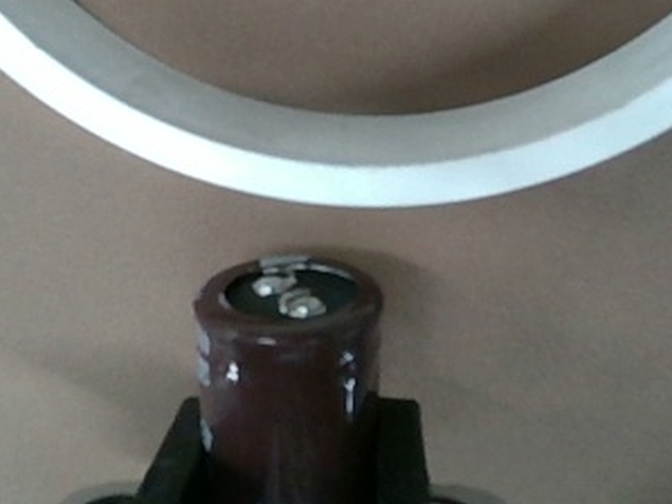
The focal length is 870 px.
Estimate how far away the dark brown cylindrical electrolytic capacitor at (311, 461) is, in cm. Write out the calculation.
Real size ≈ 2.6 cm
Opposite edges: (210, 461), (371, 461)
Size in pixels = 371 − 210 = 161 px
Distance = focal length × real size / size in pixels = 870 × 2.6 / 161 = 14.0 cm
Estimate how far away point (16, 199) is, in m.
0.162
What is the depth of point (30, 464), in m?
0.182
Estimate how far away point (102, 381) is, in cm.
17.4
